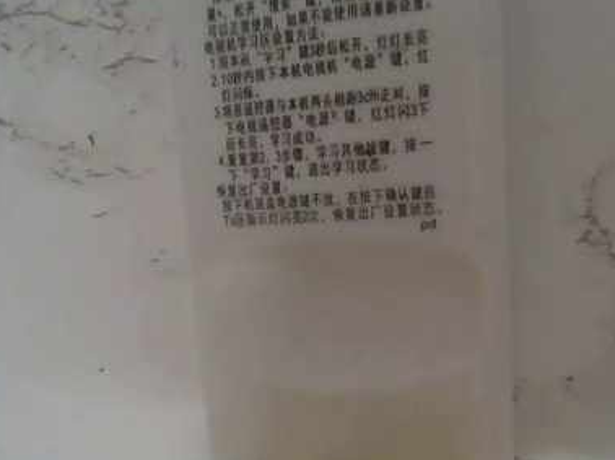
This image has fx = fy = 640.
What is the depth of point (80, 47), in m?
0.114
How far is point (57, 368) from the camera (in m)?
0.126
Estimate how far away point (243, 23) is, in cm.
8.8
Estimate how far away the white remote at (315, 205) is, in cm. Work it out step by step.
Actual span ≈ 4.9 cm
Opposite edges: (186, 208), (506, 202)
Span in pixels = √((506 - 186)² + (208 - 202)²) = 320 px
Depth = focal length · actual span / span in pixels = 640 · 4.9 / 320 = 9.8 cm
